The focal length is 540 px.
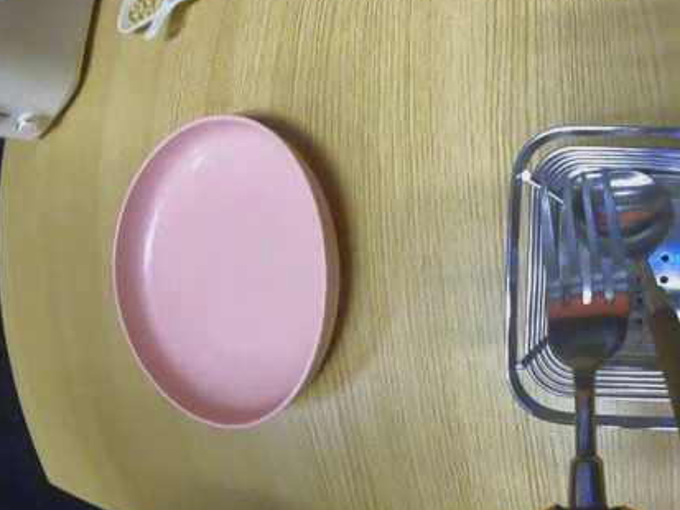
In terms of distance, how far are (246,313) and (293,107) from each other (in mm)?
149

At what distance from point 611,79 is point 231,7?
0.982 feet

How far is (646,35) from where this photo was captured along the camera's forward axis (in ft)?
0.73

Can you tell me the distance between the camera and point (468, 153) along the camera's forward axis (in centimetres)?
27.3

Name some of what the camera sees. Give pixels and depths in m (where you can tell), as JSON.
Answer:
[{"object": "plate", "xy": [228, 270], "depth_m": 0.358}, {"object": "spoon", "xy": [677, 344]}, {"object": "fork", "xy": [586, 344]}, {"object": "holder", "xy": [629, 275]}, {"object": "cream box", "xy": [20, 50]}]

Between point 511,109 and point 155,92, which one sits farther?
point 155,92

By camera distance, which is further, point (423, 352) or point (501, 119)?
point (423, 352)

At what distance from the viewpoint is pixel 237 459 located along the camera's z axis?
37.9 cm

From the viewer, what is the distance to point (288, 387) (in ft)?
1.05

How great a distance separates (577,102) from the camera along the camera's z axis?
0.795ft

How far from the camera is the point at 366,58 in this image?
1.018ft

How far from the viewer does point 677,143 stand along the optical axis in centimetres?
21.2

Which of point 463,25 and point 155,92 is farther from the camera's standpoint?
point 155,92

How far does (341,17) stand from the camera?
0.32 m

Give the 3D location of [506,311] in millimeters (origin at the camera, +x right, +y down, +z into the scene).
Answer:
(83, 33, 262)

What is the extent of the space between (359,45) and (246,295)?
18.8 centimetres

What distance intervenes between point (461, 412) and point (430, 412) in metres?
0.02

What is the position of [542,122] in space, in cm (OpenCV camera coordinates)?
(9.7, -7.8, 25.2)
